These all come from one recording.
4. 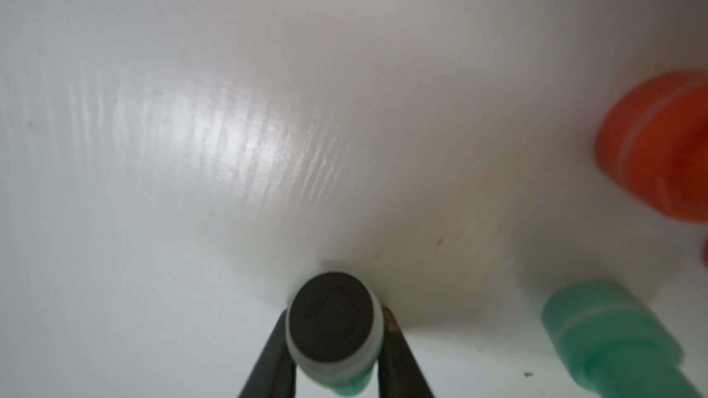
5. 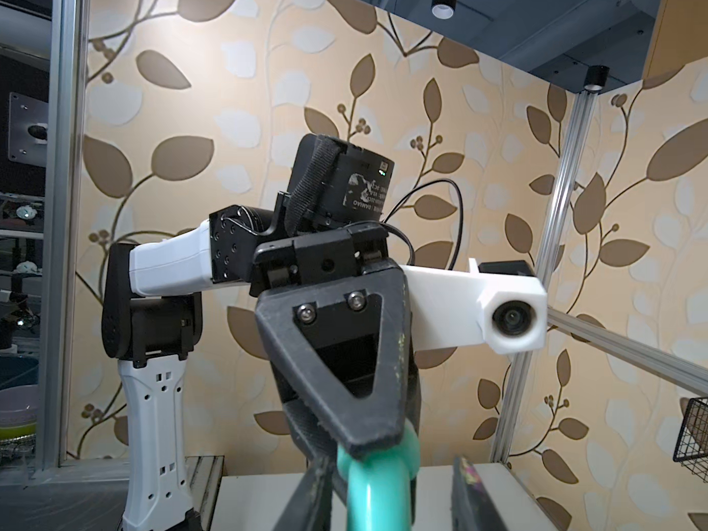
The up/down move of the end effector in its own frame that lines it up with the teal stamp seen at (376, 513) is 0.6 centimeters down.
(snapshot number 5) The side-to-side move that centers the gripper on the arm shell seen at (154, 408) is 29.6 centimeters left.
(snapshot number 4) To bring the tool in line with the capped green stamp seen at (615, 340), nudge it right.
